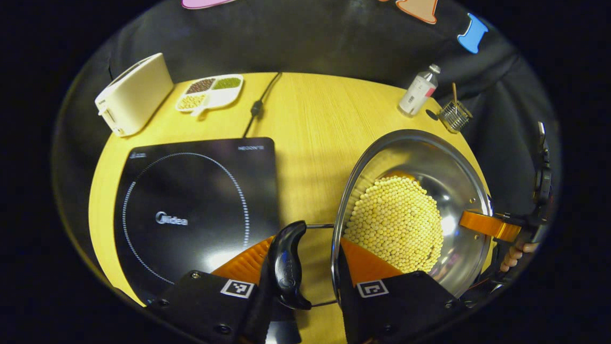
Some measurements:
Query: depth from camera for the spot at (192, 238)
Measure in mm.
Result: 156 mm
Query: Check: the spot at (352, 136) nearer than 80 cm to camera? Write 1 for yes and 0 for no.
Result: 1
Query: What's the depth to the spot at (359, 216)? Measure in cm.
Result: 18 cm
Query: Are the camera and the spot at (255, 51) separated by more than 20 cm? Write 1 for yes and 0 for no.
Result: 1
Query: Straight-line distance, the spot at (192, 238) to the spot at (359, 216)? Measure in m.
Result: 0.20 m
